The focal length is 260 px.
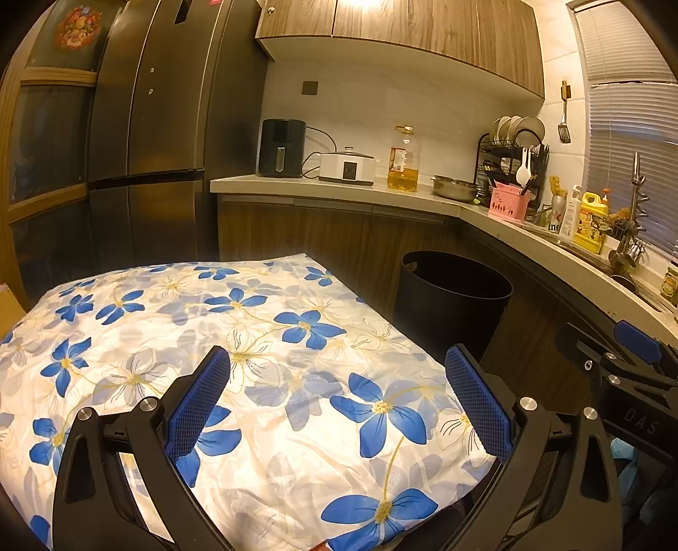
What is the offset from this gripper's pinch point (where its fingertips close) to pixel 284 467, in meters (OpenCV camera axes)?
(-0.045, 0.130, 0.049)

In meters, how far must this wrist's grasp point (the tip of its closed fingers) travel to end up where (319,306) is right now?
0.32

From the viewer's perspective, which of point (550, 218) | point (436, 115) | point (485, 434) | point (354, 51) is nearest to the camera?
point (485, 434)

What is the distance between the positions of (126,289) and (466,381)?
0.54 metres

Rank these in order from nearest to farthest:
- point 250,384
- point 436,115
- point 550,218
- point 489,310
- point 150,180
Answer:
point 250,384
point 489,310
point 150,180
point 550,218
point 436,115

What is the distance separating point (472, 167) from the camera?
1.37 meters

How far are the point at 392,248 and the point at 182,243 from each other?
829 millimetres

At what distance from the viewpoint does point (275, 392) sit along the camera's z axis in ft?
0.85

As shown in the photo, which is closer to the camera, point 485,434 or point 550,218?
point 485,434

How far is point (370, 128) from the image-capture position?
1.31 meters

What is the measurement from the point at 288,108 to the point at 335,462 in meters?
1.59

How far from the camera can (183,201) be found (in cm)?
81.7

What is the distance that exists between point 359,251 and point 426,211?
30.7 cm

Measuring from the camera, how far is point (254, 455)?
18.5cm

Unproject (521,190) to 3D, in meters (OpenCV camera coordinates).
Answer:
(0.690, -0.325, 0.761)

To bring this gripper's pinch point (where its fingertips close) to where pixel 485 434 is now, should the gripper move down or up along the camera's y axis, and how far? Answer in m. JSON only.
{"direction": "down", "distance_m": 0.019}

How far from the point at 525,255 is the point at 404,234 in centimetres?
51.2

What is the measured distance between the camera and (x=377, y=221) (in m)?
0.98

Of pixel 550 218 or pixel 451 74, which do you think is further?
pixel 451 74

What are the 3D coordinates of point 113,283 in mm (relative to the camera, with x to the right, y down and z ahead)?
(-460, 12, 394)

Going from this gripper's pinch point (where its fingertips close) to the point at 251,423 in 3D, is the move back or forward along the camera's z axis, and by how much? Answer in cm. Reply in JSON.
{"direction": "forward", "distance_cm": 8.5}

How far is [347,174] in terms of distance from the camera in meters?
1.12

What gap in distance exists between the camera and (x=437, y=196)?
1.17 metres

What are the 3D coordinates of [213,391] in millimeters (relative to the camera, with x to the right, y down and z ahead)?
(-50, 46, 90)

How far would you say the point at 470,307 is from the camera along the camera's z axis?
0.36 meters

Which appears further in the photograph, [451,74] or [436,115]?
[436,115]

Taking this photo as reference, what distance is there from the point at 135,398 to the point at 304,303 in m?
0.31
